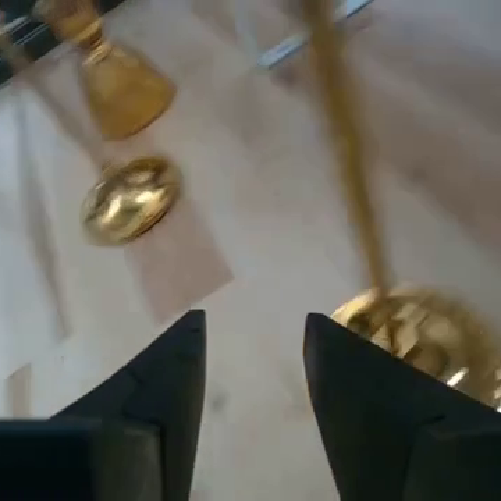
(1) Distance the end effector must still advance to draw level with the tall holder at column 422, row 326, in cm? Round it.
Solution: Approximately 5cm.
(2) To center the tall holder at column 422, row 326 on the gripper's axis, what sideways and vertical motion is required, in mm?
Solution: The gripper should go 64mm to the right and 26mm down.
